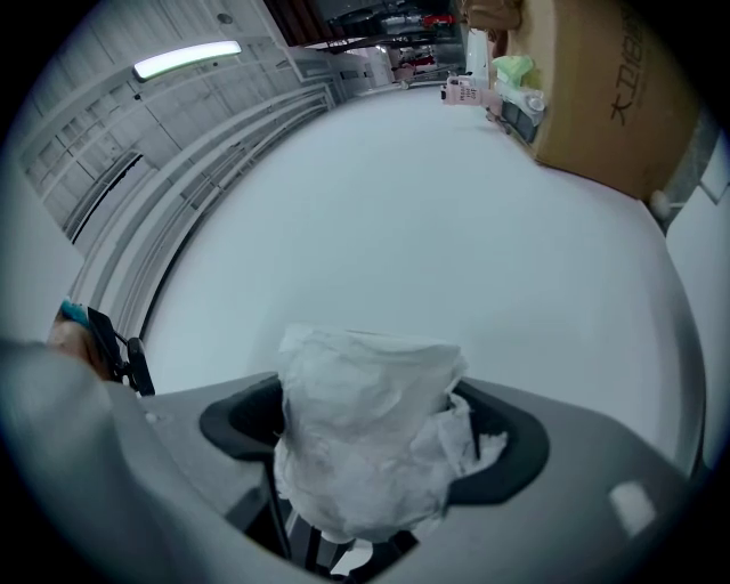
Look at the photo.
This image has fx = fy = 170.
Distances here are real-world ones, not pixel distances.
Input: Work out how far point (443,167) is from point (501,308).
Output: ~40.8 centimetres
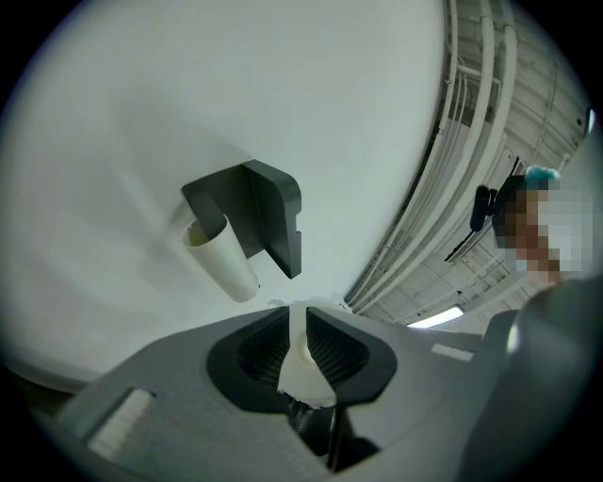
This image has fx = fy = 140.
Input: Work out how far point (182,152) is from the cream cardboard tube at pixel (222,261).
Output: ~13.7 centimetres
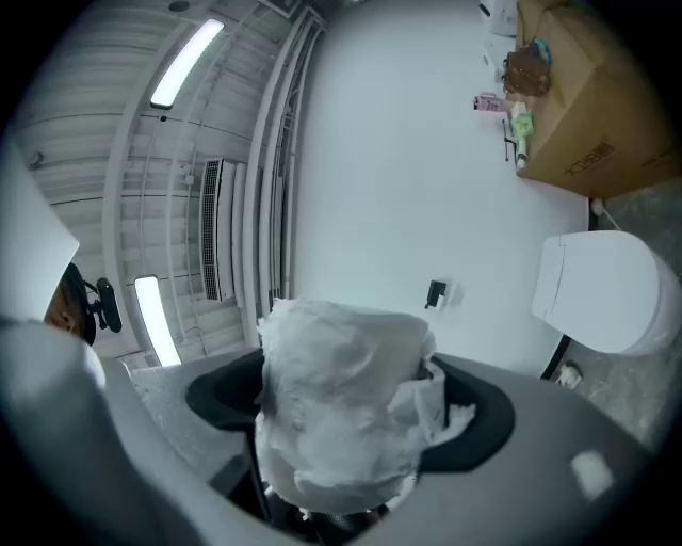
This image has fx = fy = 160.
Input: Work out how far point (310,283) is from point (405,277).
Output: ~106.8 centimetres
